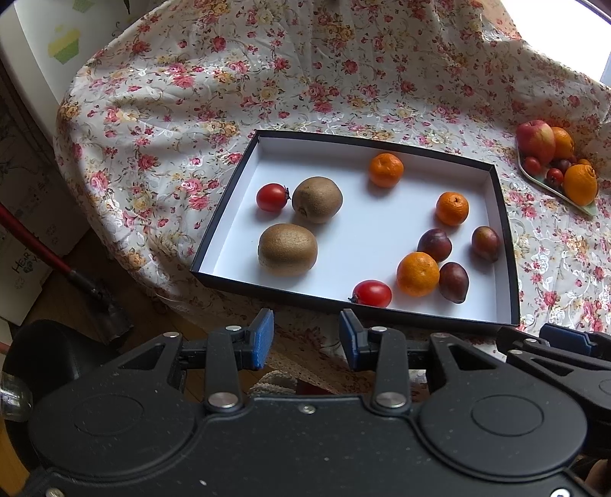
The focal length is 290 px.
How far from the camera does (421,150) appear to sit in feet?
1.045

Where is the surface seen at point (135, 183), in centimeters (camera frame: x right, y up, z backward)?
(-23.6, 8.9, -33.0)

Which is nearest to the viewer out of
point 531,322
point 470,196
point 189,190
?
point 531,322

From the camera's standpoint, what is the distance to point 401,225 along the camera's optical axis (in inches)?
12.20

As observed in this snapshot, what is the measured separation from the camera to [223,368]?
0.074 m

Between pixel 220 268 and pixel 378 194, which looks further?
pixel 378 194

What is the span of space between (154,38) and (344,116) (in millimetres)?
333

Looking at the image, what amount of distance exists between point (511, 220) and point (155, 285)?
489 mm

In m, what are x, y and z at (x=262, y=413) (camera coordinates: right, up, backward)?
(-0.010, -0.037, -0.056)

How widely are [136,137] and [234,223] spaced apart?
18.1 centimetres

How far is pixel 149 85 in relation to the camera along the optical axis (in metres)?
0.288

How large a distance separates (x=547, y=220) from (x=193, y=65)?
55.7cm

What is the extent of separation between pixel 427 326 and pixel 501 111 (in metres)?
0.450

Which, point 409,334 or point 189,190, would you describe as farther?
point 189,190

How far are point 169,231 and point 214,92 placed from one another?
20.3cm

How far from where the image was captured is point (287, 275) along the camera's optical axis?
0.270m

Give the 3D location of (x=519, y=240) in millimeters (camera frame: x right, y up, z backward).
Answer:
(270, 11, -292)

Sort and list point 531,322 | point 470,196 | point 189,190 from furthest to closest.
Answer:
point 189,190
point 470,196
point 531,322

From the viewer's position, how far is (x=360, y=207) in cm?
32.7

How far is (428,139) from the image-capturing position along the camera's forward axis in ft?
1.299

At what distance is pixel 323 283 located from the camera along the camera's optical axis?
0.282 meters

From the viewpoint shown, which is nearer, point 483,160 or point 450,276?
point 450,276

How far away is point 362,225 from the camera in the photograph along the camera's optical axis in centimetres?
31.3
